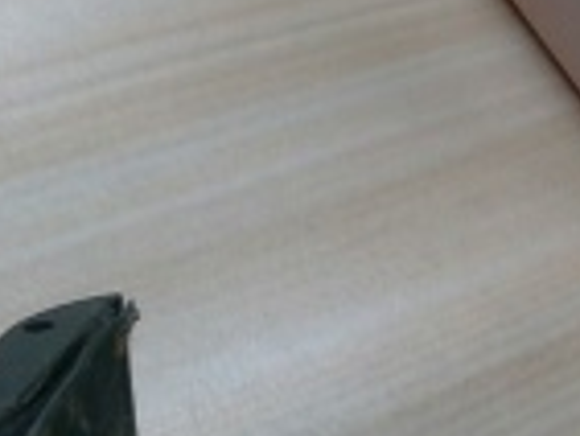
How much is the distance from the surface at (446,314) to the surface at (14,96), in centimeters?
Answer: Best guess: 8.1 centimeters.
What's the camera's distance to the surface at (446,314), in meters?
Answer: Around 0.142 meters.
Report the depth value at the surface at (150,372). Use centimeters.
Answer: Roughly 13.5 centimeters from the viewpoint.
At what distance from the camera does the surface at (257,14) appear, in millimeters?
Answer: Roughly 170 millimeters.
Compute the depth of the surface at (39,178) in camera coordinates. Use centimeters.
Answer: The surface at (39,178) sits about 15.0 centimeters away.
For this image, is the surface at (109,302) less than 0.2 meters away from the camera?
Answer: yep
